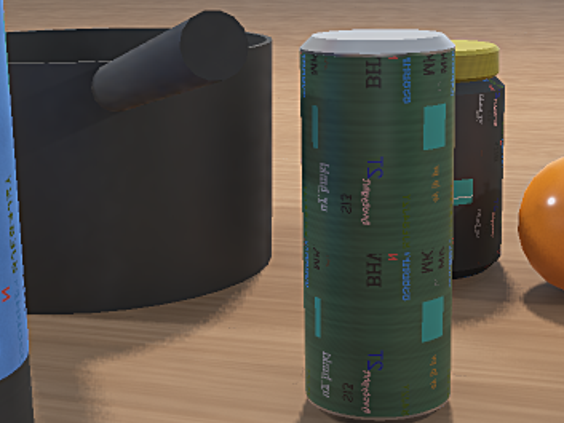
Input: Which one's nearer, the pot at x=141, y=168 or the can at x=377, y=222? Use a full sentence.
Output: In the comparison between the pot at x=141, y=168 and the can at x=377, y=222, the closer to the camera is the can.
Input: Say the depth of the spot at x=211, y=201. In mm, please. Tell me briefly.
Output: The spot at x=211, y=201 lies at roughly 564mm from the camera.
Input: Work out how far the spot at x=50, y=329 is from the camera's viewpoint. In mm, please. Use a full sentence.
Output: Relative to the camera, the spot at x=50, y=329 sits at a depth of 526mm.
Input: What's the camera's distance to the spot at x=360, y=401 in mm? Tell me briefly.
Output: The spot at x=360, y=401 lies at roughly 409mm from the camera.
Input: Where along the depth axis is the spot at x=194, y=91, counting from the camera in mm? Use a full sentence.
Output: Seen from the camera, the spot at x=194, y=91 lies at a depth of 544mm.
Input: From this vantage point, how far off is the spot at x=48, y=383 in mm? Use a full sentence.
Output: The range from the camera to the spot at x=48, y=383 is 462mm.
